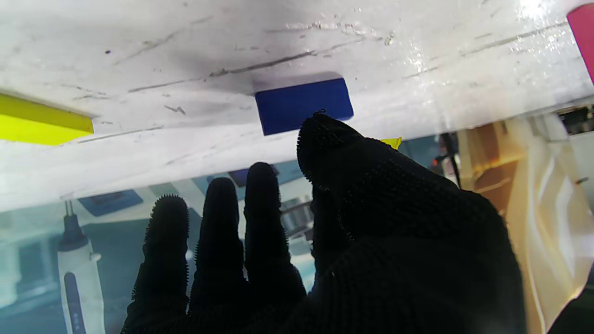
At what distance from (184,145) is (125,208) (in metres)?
0.371

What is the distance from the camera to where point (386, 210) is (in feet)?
0.167

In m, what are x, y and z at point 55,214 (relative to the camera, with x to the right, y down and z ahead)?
(-0.380, 0.079, 0.411)

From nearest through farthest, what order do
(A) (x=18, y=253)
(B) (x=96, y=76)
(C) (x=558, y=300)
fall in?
(B) (x=96, y=76)
(A) (x=18, y=253)
(C) (x=558, y=300)

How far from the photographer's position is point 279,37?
0.075 meters

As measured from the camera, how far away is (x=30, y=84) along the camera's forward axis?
6.9cm

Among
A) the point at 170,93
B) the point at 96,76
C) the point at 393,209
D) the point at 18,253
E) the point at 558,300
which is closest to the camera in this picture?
the point at 393,209

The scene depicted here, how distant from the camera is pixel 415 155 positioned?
35.16 inches

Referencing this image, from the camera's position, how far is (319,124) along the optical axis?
0.076m

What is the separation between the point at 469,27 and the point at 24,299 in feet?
1.921

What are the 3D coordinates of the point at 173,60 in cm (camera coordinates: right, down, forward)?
(-3.3, -3.1, 7.4)

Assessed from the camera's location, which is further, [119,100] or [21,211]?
[21,211]

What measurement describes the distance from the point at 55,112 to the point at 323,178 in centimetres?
9.2

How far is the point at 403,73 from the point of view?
13.0 centimetres

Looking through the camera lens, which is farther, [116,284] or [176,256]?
[116,284]

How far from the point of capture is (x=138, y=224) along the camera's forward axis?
0.465m

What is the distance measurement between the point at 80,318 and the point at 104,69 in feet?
1.621

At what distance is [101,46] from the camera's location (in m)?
0.061

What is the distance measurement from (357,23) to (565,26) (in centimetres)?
11.4

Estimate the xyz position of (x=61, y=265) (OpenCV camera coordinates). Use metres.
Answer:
(-0.359, 0.157, 0.396)

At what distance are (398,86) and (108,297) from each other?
0.517 metres

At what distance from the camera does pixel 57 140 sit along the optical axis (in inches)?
3.80

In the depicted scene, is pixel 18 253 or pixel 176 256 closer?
pixel 176 256
